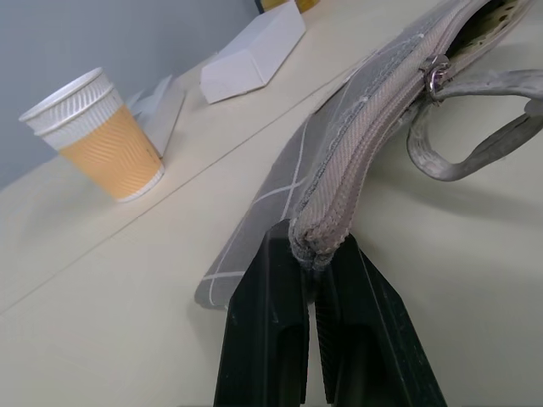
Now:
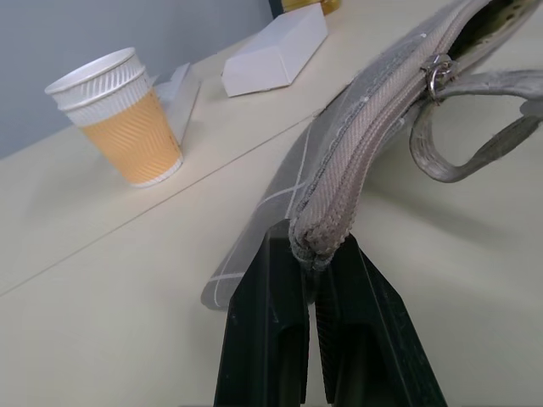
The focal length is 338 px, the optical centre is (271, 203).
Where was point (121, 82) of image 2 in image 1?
[89, 102]
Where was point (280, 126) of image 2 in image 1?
[253, 128]
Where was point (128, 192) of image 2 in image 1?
[112, 207]
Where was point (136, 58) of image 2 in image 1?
[103, 77]
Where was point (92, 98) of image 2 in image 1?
[63, 121]
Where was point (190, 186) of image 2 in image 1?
[167, 196]
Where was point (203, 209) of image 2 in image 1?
[175, 218]
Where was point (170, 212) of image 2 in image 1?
[147, 224]
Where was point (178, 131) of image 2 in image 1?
[160, 143]
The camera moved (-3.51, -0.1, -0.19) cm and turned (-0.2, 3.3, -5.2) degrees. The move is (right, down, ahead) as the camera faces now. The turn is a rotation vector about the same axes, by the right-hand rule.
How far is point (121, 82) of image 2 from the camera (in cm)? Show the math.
Same point in image 1: (89, 102)
Lens distortion: small
Corrected for the turn = (89, 102) rotated by (0.2, -3.3, 5.2) degrees = (73, 80)
Parallax in x = 73 - 121 = -48 px
Pixels from centre = 73 - 271 = -198 px
Depth = (focal length * move right - pixels from centre * move ahead) / parallax = (338 * (-3.51) - (-198) * (-0.19)) / (-48) = (-1186.38 - 37.62) / (-48) = -1224 / (-48) = 25.5 cm
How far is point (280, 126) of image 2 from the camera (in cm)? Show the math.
Same point in image 1: (253, 128)
Lens distortion: small
Corrected for the turn = (253, 128) rotated by (0.2, -3.3, 5.2) degrees = (240, 124)
Parallax in x = 240 - 280 = -40 px
Pixels from centre = 240 - 271 = -31 px
Depth = (focal length * move right - pixels from centre * move ahead) / parallax = (338 * (-3.51) - (-31) * (-0.19)) / (-40) = (-1186.38 - 5.89) / (-40) = -1192.27 / (-40) = 29.8 cm
